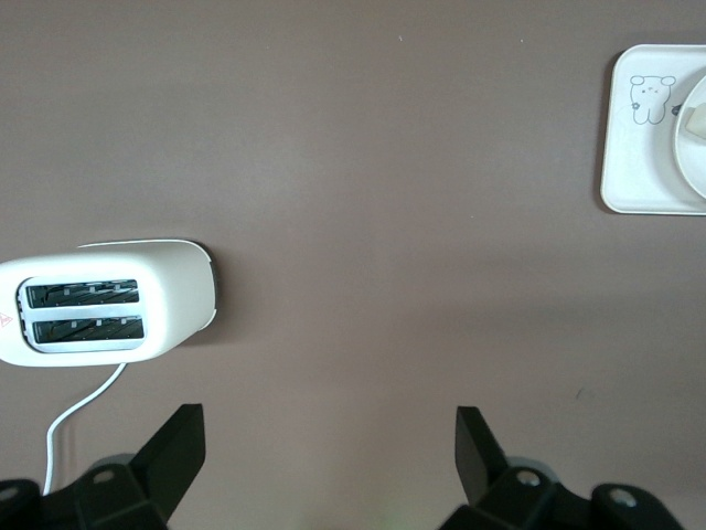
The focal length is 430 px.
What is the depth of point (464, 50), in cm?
57.7
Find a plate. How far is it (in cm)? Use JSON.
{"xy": [690, 148], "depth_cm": 58.4}
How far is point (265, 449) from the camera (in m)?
0.667
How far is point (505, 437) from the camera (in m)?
0.655
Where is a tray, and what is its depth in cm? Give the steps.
Position in the image: (655, 76)
Edges: (653, 45), (653, 213)
Size in the image = 213 − 45 = 168 px
Actual size ≈ 22.4 cm
Distance from the camera = focal length × actual size ÷ size in the image = 430 × 22.4 ÷ 168 = 57.3 cm
